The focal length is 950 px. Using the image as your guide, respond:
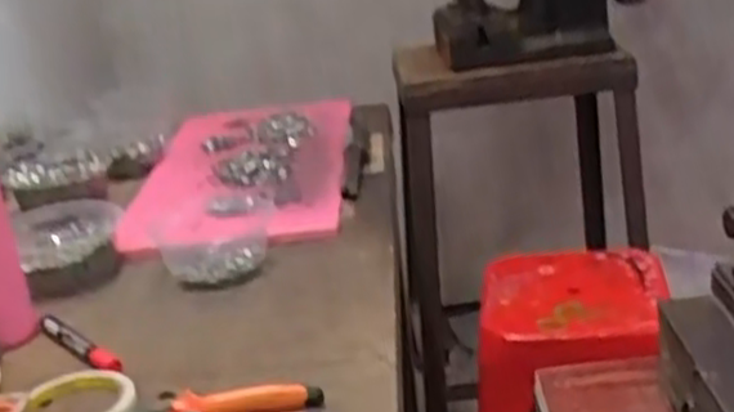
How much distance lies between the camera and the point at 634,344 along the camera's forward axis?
1340 mm

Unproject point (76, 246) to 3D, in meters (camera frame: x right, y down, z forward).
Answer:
(-0.301, 0.042, 0.996)

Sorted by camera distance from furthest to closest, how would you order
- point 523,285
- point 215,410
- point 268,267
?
point 523,285 > point 268,267 > point 215,410

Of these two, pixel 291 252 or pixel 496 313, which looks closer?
pixel 291 252

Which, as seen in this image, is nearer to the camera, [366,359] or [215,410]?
[215,410]

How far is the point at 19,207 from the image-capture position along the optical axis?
1138 millimetres

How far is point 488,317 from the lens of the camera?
1.39 m

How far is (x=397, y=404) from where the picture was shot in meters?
0.73

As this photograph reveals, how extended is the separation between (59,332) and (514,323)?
70.6 cm

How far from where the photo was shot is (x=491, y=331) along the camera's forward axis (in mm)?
1375

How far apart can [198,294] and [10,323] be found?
0.574ft

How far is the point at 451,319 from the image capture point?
2.17 m

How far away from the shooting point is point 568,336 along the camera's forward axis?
53.48 inches

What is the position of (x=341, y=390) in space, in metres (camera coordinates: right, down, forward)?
(-0.020, 0.147, 0.757)

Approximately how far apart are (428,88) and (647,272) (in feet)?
1.59

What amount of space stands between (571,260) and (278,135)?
19.59 inches

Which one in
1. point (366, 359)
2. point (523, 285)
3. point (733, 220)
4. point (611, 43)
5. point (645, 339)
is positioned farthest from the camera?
point (611, 43)

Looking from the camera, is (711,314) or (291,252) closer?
(711,314)

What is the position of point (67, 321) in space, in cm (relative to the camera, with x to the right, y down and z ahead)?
(-28.0, 10.8, 89.8)

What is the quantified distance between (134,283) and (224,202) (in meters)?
0.18

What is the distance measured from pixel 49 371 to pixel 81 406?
8.7 cm

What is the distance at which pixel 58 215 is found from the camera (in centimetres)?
111.7

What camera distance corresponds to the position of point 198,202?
44.53 inches
